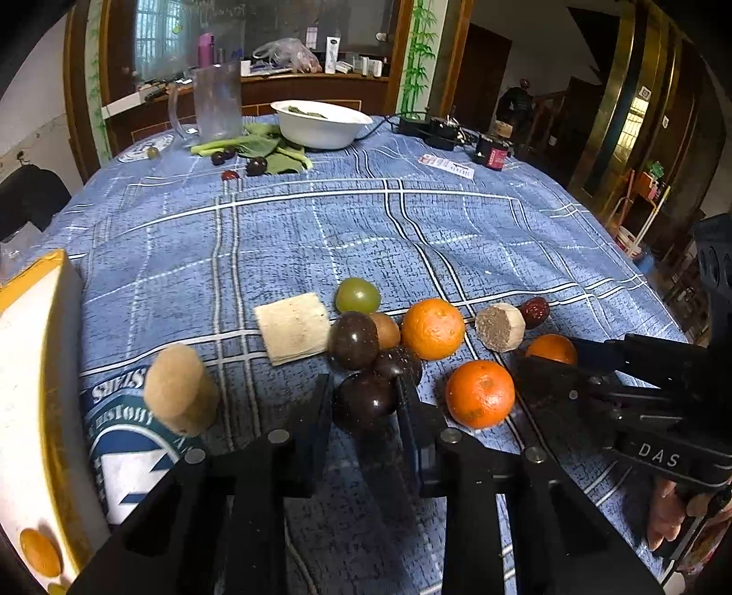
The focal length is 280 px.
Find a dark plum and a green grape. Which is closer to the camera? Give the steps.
Dark plum: pixel (364, 402), depth: about 11.4 cm
Green grape: pixel (357, 295), depth: about 16.1 cm
Depths: 11.4 < 16.1
Answer: dark plum
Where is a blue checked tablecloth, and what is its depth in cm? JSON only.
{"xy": [320, 220], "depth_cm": 23.3}
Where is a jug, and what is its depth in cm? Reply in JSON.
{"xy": [217, 103], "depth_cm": 30.0}
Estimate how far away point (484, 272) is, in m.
0.210
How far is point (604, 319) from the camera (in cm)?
19.9
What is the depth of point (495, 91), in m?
2.751
